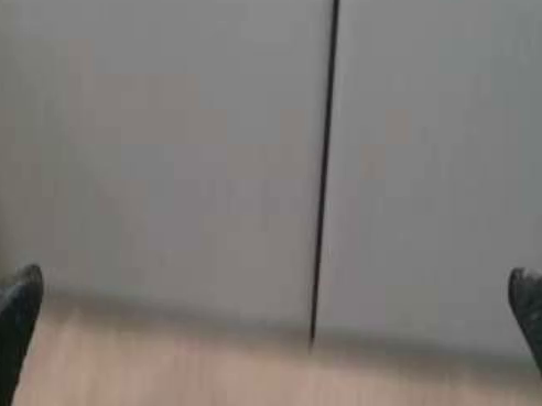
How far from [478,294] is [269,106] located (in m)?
0.35

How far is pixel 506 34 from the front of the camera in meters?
0.63

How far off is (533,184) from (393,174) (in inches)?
6.56

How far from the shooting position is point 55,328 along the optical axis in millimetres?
748

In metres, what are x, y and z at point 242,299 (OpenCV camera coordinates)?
(-0.046, 0.115, 0.826)

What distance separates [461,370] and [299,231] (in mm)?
261

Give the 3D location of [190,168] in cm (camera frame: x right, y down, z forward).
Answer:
(-11.7, -3.5, 75.9)

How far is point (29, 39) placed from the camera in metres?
0.72

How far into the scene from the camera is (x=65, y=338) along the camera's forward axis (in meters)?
0.73

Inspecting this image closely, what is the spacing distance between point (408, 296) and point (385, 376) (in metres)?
0.10

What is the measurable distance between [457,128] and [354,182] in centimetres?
13.5

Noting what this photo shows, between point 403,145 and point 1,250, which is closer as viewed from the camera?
point 403,145

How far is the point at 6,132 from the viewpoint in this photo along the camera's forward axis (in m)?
0.78

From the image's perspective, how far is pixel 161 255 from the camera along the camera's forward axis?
821 millimetres

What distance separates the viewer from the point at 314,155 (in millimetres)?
722

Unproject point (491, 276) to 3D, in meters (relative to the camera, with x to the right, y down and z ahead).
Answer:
(0.295, 0.076, 0.738)

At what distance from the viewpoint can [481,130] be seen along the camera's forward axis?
673 millimetres

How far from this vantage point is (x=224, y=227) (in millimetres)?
784

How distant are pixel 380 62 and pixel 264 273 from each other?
0.28 meters

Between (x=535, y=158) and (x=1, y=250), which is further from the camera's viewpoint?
(x=1, y=250)
